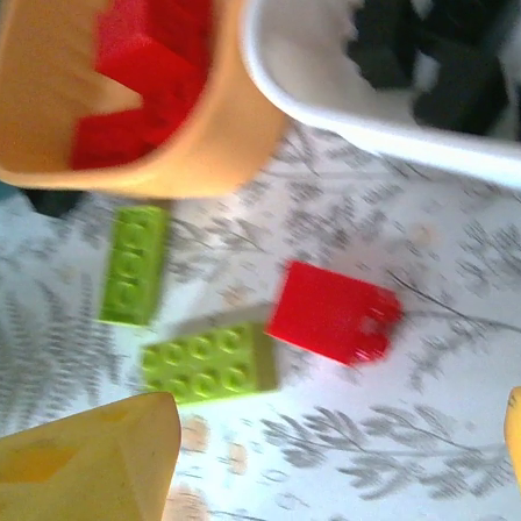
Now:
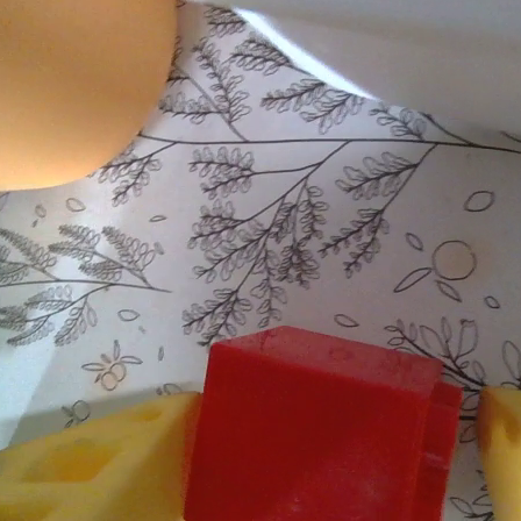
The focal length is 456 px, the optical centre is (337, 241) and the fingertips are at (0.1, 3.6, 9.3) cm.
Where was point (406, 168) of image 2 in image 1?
[397, 190]
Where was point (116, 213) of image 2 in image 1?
[245, 212]
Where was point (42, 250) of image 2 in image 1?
[202, 231]
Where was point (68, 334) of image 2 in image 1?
[213, 276]
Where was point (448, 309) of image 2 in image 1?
[412, 259]
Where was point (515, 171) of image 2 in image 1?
[450, 193]
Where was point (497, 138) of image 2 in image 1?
[443, 176]
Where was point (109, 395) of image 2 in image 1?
[235, 310]
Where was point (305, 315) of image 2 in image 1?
[342, 264]
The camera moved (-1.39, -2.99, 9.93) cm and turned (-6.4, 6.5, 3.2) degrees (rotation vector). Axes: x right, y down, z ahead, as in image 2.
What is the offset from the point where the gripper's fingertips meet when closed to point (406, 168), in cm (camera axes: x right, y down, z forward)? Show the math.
In image 1: (397, 190)
Lens distortion: small
Corrected for the turn = (397, 190) rotated by (6.4, -6.5, -3.2) degrees = (341, 136)
Disparity in x = 341 - 406 = -65 px
Pixels from centre = 341 - 337 = 4 px
Depth = (focal length * move right - pixels from centre * move ahead) / disparity = (456 * (-1.39) - 4 * 9.93) / (-65) = (-633.84 - 39.72) / (-65) = -673.56 / (-65) = 10.4 cm
Right of the camera = (x - centre x) * depth / focal length = (406 - 337) * 10.4 / 456 = 1.6 cm
Down from the camera = (y - centre y) * depth / focal length = (168 - 241) * 10.4 / 456 = -1.7 cm
Offset = (right, down, depth) - fingertips = (1.6, -1.7, 10.4) - (0.1, 3.6, 9.3) = (1.5, -5.3, 1.1) cm
Between the fingers? no
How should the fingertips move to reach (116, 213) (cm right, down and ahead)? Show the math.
In image 1: (245, 212)
Lens distortion: small
Corrected for the turn = (245, 212) rotated by (6.4, -6.5, -3.2) degrees = (185, 165)
Disparity in x = 185 - 116 = 69 px
Pixels from centre = 185 - 337 = -152 px
Depth = (focal length * move right - pixels from centre * move ahead) / disparity = (456 * (-1.39) - (-152) * 9.93) / 69 = (-633.84 - (-1509.36)) / 69 = 875.52 / 69 = 12.7 cm
Right of the camera = (x - centre x) * depth / focal length = (116 - 337) * 12.7 / 456 = -6.2 cm
Down from the camera = (y - centre y) * depth / focal length = (213 - 241) * 12.7 / 456 = -0.8 cm
Offset = (right, down, depth) - fingertips = (-6.2, -0.8, 12.7) - (0.1, 3.6, 9.3) = (-6.3, -4.4, 3.4) cm
Between the fingers? no
